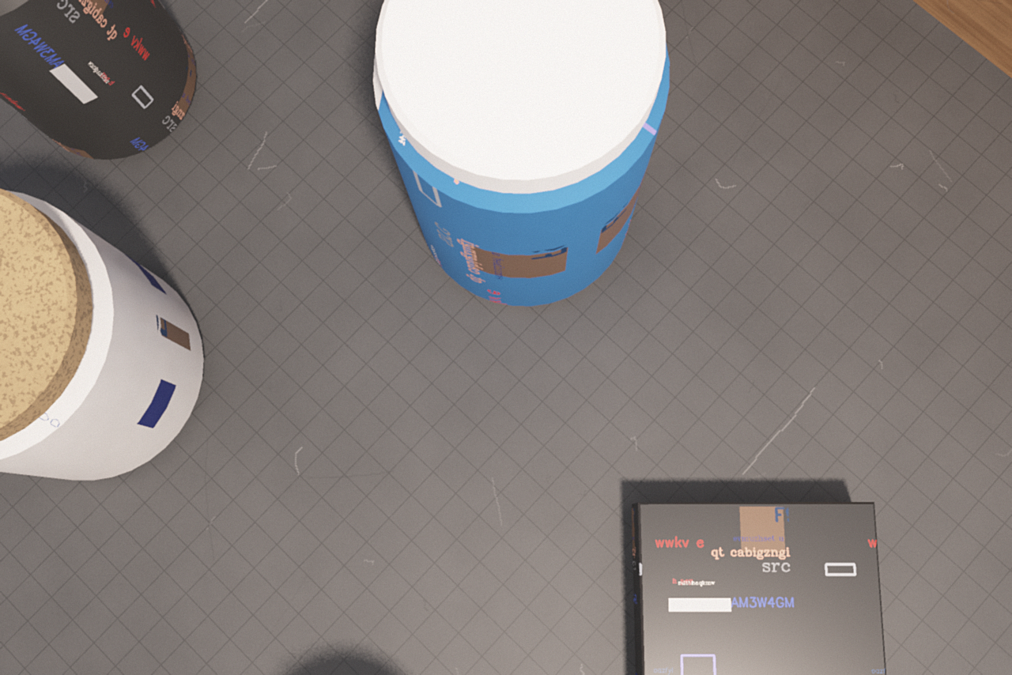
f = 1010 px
Between the surface at <927, 269> and the jar at <522, 133>, the distance is 218 millimeters.
As the crow flies, the surface at <424, 35> to the surface at <152, 90> is 165 millimeters.
From the viewpoint of this photo, the jar at <522, 133> is 270 millimeters away.
Looking at the surface at <13, 351> and the surface at <927, 269>, the one further back is the surface at <927, 269>.
